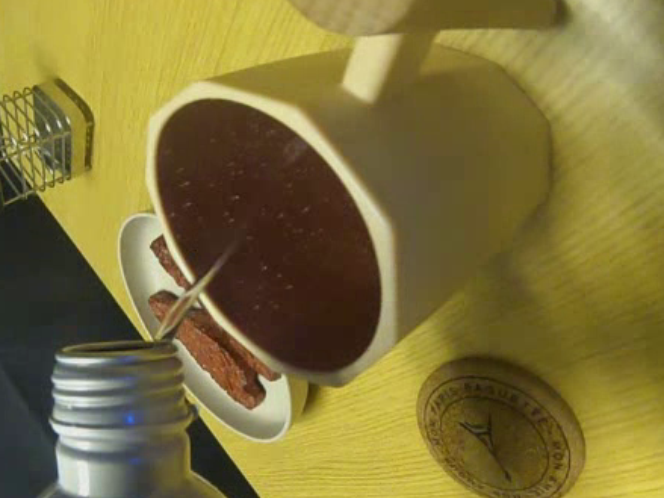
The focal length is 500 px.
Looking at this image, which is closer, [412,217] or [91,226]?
[412,217]

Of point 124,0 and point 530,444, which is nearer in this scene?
point 530,444

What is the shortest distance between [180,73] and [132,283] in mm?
235

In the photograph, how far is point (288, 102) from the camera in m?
0.096

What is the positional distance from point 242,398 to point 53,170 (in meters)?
0.308

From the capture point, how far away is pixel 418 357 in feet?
0.838

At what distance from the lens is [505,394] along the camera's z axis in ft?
0.716

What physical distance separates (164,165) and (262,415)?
28.9 cm

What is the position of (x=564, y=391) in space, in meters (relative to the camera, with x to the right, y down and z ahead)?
(0.110, 0.061, 0.197)

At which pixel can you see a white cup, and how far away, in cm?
(368, 202), 9.2 cm

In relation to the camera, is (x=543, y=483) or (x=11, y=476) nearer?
(x=543, y=483)

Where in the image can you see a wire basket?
(23, 146)

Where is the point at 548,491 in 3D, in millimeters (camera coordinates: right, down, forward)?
(124, 124, 210)

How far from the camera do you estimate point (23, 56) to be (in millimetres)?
416

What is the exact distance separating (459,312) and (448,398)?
5.4 cm

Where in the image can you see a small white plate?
(285,410)

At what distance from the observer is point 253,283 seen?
15.5 centimetres

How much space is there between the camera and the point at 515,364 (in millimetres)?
212

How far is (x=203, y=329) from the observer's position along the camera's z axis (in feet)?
1.257

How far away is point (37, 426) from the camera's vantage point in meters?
0.499

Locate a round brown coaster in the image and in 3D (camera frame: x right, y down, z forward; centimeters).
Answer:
[499, 430], at (9.1, 9.3, 22.5)
